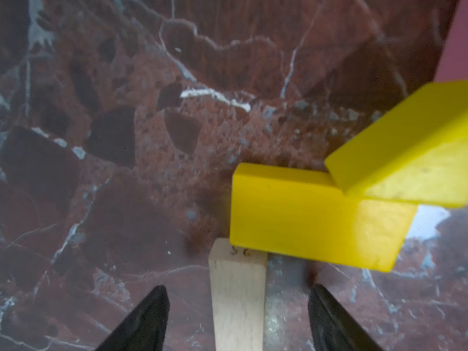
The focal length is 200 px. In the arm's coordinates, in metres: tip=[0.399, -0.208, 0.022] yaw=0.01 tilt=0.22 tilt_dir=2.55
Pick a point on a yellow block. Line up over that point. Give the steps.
Yellow block: at (310, 220)
Spot straight below the gripper: (239, 295)
Gap right in the picture ≈ 0.026 m
Gap up in the picture ≈ 0.044 m
Picture right, in the arm's axes = (cos(yaw), sin(yaw)) = (cos(0.01), sin(0.01)) = (1.000, 0.010)
Picture up, in the arm's axes = (-sin(yaw), cos(yaw)) = (-0.010, 1.000)
Move = gap right · picture right + gap up · picture up = 0.026 · (1.000, 0.010) + 0.044 · (-0.010, 1.000) = (0.026, 0.044) m
Target = tip + move = (0.399, -0.208) + (0.026, 0.044) = (0.425, -0.164) m
Distance to move = √(0.026² + 0.044²) = 0.051 m
Lined up before moving (within 0.02 m)? 0.051 ≥ 0.02, so no
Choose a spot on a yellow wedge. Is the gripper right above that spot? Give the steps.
Yellow wedge: at (420, 141)
Spot straight below the gripper: (239, 295)
Gap right in the picture ≈ 0.045 m
Gap up in the picture ≈ 0.073 m
Picture right, in the arm's axes = (cos(yaw), sin(yaw)) = (cos(0.01), sin(0.01)) = (1.000, 0.010)
Picture up, in the arm's axes = (-sin(yaw), cos(yaw)) = (-0.010, 1.000)
Move = gap right · picture right + gap up · picture up = 0.045 · (1.000, 0.010) + 0.073 · (-0.010, 1.000) = (0.044, 0.073) m
Target = tip + move = (0.399, -0.208) + (0.044, 0.073) = (0.443, -0.135) m
Distance to move = √(0.044² + 0.073²) = 0.085 m
Lined up (within 0.02 m)? 0.085 ≥ 0.02, so no
